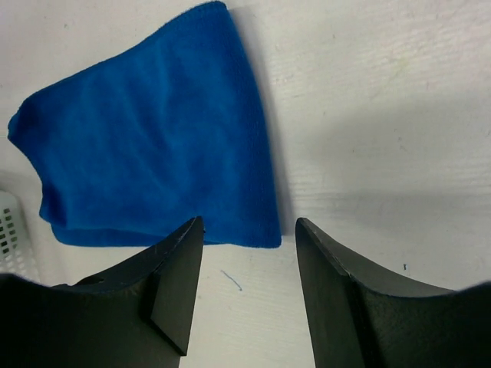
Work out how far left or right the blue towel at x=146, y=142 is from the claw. 8.5 cm left
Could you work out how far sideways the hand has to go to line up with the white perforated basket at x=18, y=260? 32.9 cm left
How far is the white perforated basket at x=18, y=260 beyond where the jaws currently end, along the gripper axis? 10.9 cm
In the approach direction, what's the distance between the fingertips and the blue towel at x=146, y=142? 10.4 cm
